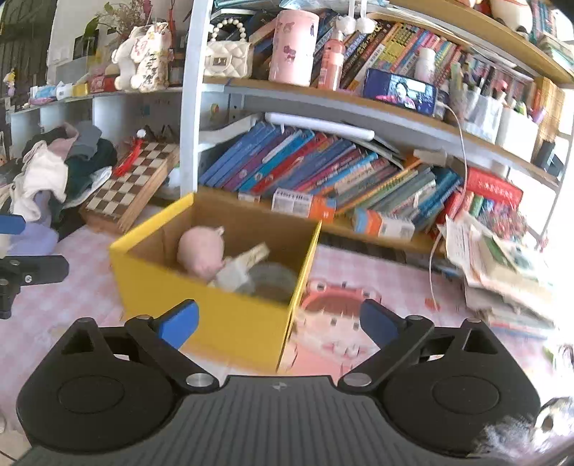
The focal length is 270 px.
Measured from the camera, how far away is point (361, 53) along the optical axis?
0.46 m

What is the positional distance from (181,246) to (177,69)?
475 mm

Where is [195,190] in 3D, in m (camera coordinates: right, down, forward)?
(-0.199, -0.116, 0.614)

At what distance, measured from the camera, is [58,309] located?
1.003ft

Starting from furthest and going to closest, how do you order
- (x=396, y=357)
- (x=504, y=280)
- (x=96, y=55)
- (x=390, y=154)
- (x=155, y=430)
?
(x=96, y=55) → (x=390, y=154) → (x=504, y=280) → (x=396, y=357) → (x=155, y=430)

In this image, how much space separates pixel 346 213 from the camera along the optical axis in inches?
25.06

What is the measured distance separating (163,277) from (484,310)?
54.7 cm

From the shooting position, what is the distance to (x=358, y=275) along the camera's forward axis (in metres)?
0.51

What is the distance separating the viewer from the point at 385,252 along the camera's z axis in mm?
612

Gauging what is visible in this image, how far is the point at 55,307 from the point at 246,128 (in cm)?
52.1

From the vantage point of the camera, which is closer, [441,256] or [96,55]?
[441,256]

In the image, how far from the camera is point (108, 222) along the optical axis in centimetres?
48.3

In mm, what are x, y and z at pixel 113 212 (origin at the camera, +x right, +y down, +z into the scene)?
(-350, -57, 489)

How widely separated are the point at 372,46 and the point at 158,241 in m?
0.58

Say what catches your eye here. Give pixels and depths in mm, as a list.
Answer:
- pink plush pig (200, 250): 409 mm
- cream watch (253, 254): 414 mm
- white charger block (231, 276): 368 mm
- yellow cardboard box (230, 315): 276 mm

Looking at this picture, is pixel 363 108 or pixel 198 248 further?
pixel 363 108

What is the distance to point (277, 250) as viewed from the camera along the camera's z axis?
0.48 m

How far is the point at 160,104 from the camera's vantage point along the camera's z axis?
0.81m
